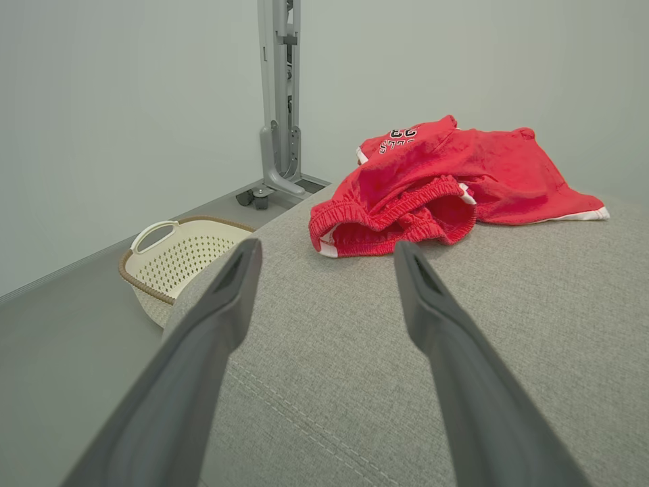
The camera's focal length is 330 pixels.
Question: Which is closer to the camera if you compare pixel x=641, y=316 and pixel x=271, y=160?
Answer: I'd say pixel x=641, y=316.

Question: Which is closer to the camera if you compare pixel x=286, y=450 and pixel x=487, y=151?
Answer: I'd say pixel x=286, y=450.

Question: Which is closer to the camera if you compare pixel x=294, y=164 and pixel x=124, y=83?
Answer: I'd say pixel x=124, y=83.

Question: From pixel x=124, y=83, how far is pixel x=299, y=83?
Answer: Roughly 0.514m in a straight line.

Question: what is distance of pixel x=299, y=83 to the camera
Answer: The camera is 1.001m from pixel x=299, y=83.

